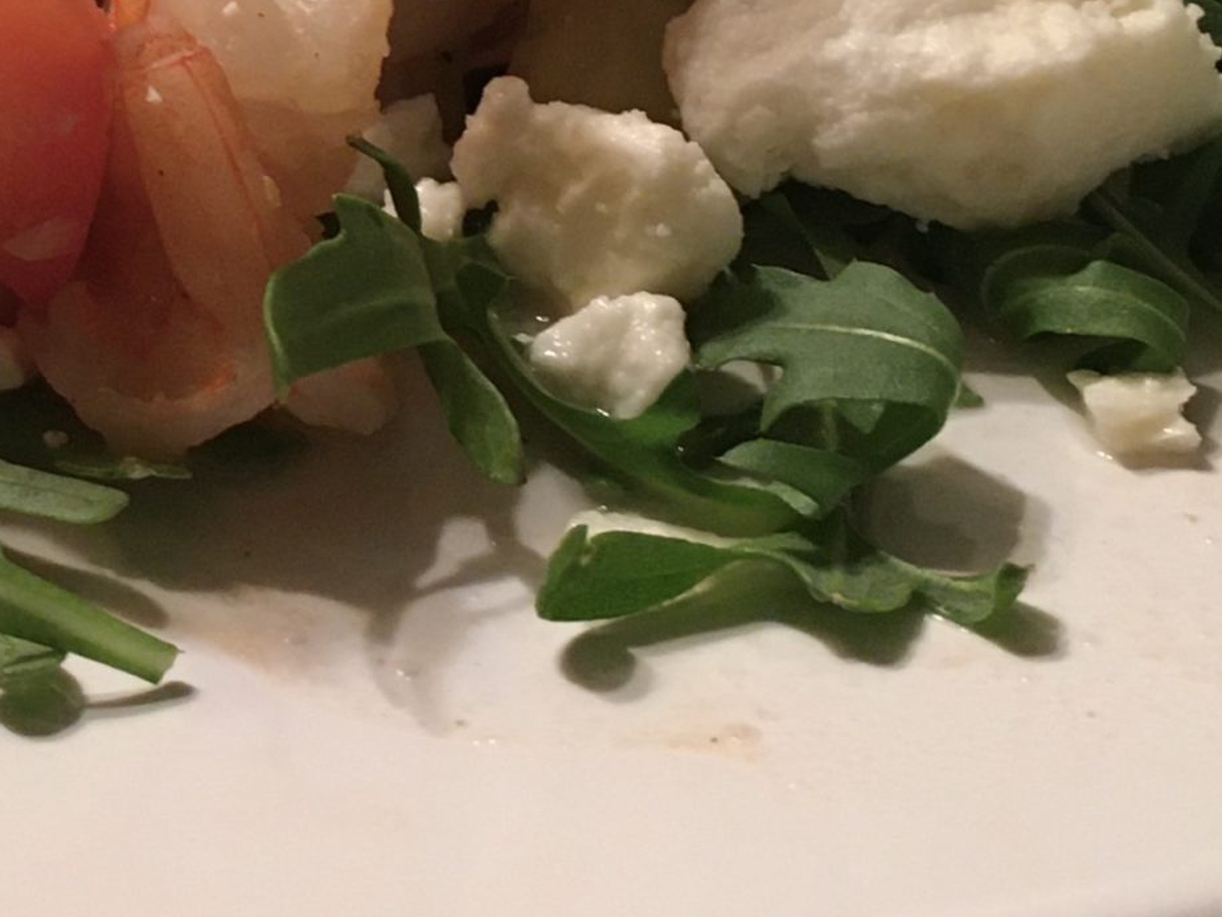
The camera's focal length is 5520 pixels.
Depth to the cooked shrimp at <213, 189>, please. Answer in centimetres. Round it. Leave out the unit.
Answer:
29
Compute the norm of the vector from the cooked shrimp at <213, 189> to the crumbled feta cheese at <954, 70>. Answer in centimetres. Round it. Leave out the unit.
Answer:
4
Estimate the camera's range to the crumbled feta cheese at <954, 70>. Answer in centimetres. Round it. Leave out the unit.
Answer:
30
